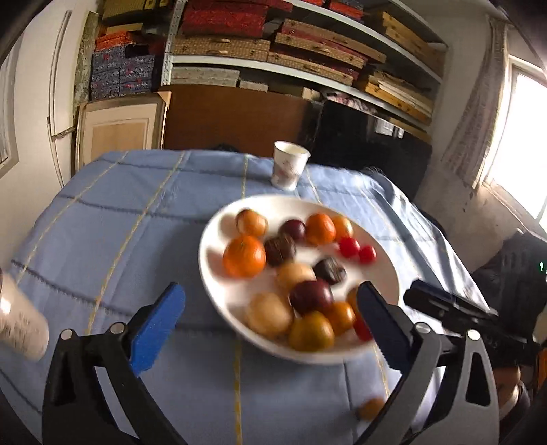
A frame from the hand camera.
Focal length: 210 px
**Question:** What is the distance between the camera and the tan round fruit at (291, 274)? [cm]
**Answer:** 21.2

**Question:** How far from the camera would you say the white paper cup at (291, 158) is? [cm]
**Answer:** 38.4

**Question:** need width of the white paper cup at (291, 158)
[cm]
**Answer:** 6.1

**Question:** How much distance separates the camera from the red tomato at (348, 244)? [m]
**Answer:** 0.283

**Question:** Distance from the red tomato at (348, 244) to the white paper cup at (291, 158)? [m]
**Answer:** 0.198

